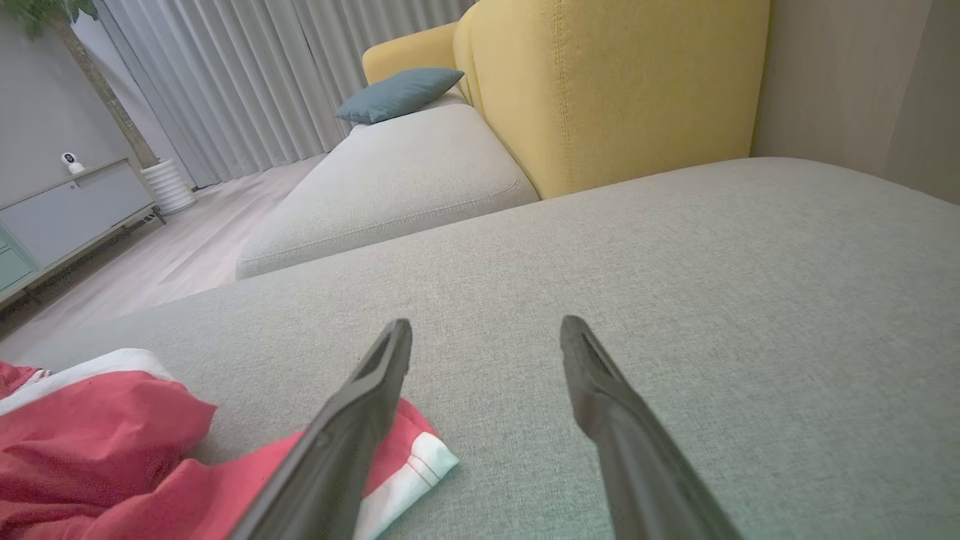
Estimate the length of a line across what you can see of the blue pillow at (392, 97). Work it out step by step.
True size ≈ 54.3 cm
Opposite edges: (344, 119), (455, 69)
Apparent size = √((455 - 344)² + (119 - 69)²) = 122 px
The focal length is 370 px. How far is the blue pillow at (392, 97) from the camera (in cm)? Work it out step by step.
Depth = focal length × true size / apparent size = 370 × 54.3 / 122 = 164.7 cm
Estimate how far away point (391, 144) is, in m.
0.974
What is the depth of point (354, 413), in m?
0.075
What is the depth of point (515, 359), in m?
0.222
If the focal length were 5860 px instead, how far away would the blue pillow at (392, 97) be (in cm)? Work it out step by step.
Depth = focal length × true size / apparent size = 5860 × 54.3 / 122 = 2608.2 cm
